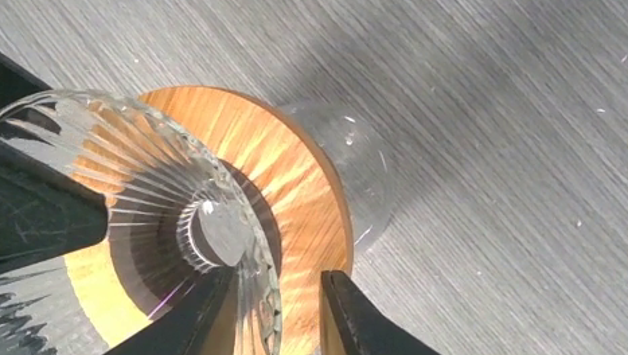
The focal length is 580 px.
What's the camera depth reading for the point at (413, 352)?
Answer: 8.9 centimetres.
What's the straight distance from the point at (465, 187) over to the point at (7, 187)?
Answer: 22.4 centimetres.
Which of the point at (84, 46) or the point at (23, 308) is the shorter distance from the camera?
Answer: The point at (23, 308).
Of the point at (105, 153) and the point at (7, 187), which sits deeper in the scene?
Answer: The point at (105, 153).
